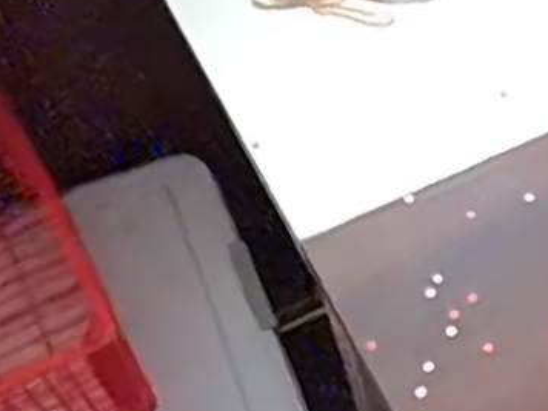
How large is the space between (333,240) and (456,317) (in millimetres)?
82

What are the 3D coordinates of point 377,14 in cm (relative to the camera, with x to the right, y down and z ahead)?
(6.7, -12.2, 63.1)

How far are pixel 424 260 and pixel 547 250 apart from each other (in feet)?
0.20

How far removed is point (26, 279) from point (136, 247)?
0.610ft

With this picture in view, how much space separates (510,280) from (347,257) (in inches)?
3.29

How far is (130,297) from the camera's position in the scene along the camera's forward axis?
127.9 cm

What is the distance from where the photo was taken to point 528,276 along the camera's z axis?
1.524 feet

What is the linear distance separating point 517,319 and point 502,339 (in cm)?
1.3

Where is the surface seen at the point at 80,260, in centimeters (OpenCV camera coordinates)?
(-19.5, 5.8, 109.4)

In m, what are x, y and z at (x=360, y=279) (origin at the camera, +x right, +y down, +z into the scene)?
(0.043, 0.036, 0.485)

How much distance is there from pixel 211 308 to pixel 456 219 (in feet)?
2.66

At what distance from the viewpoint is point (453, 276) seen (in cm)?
47.7

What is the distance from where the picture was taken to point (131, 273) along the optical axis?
1.26m

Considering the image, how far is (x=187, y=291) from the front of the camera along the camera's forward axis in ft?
4.18

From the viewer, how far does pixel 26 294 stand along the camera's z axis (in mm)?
1078

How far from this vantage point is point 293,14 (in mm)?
645

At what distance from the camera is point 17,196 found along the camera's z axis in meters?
1.07

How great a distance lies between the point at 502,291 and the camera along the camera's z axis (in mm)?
462
